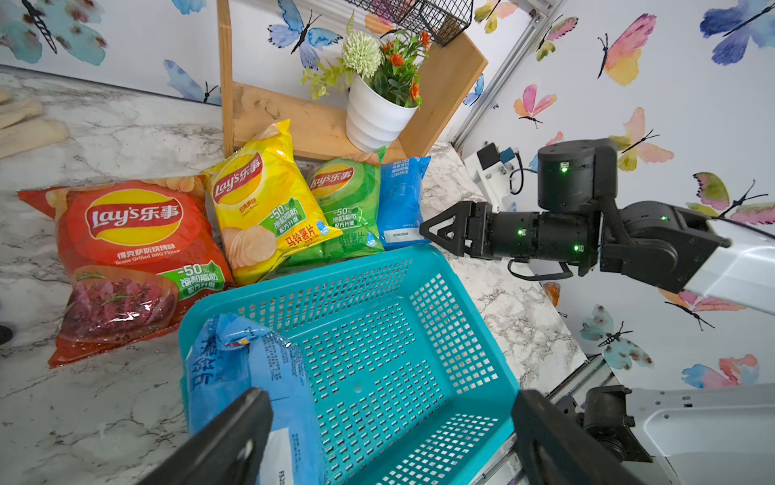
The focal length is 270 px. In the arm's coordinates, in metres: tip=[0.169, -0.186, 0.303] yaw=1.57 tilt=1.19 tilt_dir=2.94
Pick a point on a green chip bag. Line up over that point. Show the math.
Green chip bag: pixel (345, 180)
Going straight down, the gripper lands at: (308, 437)
Error right in the image ≈ 0.012 m
Error up in the image ≈ 0.322 m
Image right, in the arm's axes = (cos(yaw), sin(yaw)) = (cos(1.57), sin(1.57)) = (0.001, 1.000)
Image up, in the arm's axes = (-sin(yaw), cos(yaw)) = (-1.000, 0.001)
Move = error right × image right + error up × image up = 0.012 × (0.001, 1.000) + 0.322 × (-1.000, 0.001) = (-0.322, 0.012) m
Goal = tip + move = (0.169, -0.186) + (-0.322, 0.012) = (-0.153, -0.174) m
Distance to move = √((-0.322)² + 0.012²) = 0.322 m
Lined up before moving (within 0.02 m)? 0.322 ≥ 0.02, so no
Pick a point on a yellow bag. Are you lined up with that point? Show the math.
Yellow bag: pixel (267, 209)
Going straight down, the gripper lands at: (308, 437)
Error right in the image ≈ -0.078 m
Error up in the image ≈ 0.230 m
Image right, in the arm's axes = (cos(yaw), sin(yaw)) = (cos(1.57), sin(1.57)) = (0.001, 1.000)
Image up, in the arm's axes = (-sin(yaw), cos(yaw)) = (-1.000, 0.001)
Move = error right × image right + error up × image up = -0.078 × (0.001, 1.000) + 0.230 × (-1.000, 0.001) = (-0.230, -0.078) m
Goal = tip + move = (0.169, -0.186) + (-0.230, -0.078) = (-0.061, -0.264) m
Distance to move = √((-0.230)² + (-0.078)²) = 0.243 m
Lined up (within 0.02 m)? 0.243 ≥ 0.02, so no
